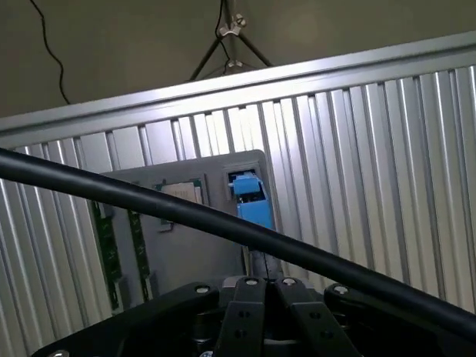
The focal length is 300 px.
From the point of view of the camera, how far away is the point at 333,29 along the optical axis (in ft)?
3.83

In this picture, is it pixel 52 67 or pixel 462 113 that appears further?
pixel 52 67

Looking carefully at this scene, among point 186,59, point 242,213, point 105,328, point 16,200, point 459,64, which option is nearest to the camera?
point 105,328

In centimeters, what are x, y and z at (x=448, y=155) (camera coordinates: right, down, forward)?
(24.6, -2.7, 34.9)

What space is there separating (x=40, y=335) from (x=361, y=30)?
1.32 metres

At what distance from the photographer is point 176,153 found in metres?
0.35

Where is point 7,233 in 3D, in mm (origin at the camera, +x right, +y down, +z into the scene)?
(-284, 68, 369)

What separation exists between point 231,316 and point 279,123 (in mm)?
290

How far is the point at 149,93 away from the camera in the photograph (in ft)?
1.15

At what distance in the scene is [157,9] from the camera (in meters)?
1.19

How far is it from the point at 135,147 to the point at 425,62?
350 millimetres

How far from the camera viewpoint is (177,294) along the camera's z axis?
0.10 meters

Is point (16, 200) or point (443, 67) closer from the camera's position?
point (443, 67)

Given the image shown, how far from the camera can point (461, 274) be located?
355 mm

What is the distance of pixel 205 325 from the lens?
0.331 feet

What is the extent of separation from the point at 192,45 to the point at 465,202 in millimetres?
1091

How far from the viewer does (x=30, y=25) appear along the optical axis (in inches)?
47.59

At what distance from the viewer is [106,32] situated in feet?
3.92

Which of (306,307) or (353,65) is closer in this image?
(306,307)

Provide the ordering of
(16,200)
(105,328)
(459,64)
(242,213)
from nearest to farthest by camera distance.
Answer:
(105,328) → (242,213) → (459,64) → (16,200)

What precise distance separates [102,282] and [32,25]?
129.4 centimetres

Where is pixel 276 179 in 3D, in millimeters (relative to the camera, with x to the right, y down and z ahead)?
(45, 1, 355)

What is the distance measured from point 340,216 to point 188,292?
0.943 feet
